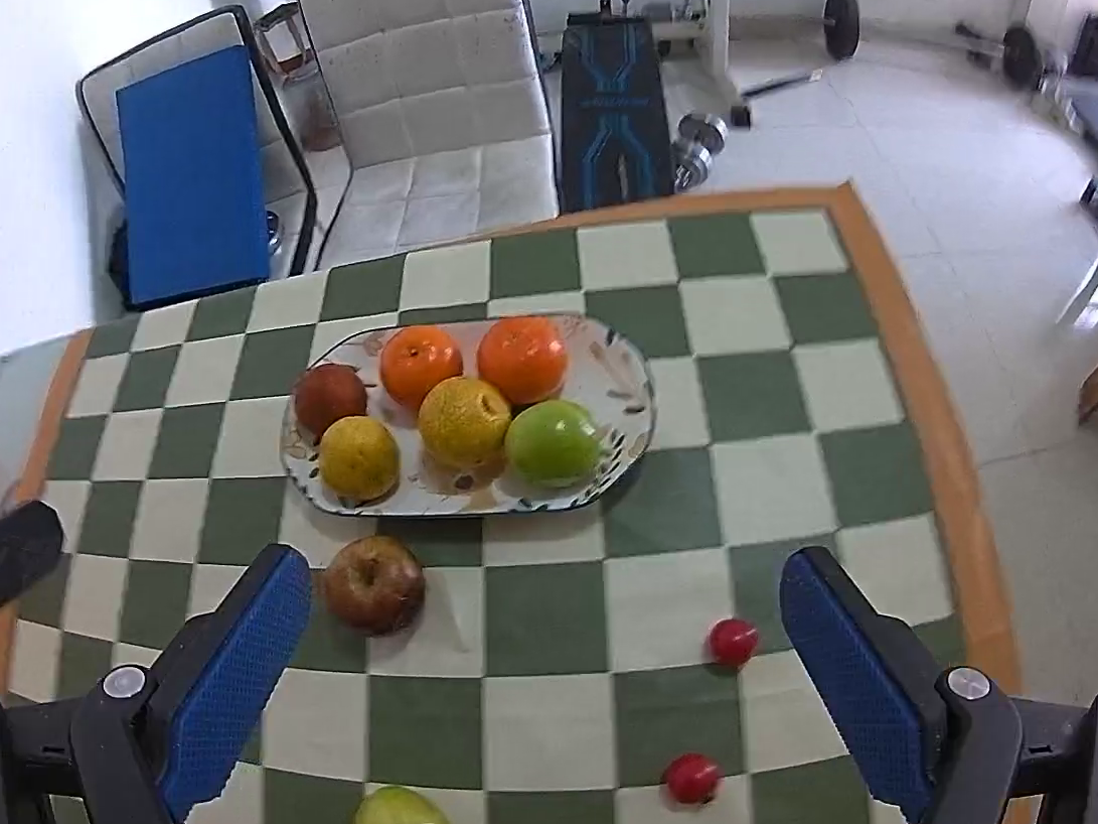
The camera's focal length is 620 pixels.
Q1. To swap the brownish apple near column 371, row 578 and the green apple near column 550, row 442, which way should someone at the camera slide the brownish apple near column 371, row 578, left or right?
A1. Right

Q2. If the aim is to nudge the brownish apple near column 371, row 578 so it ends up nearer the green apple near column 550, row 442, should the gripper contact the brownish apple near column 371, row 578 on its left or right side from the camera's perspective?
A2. Left

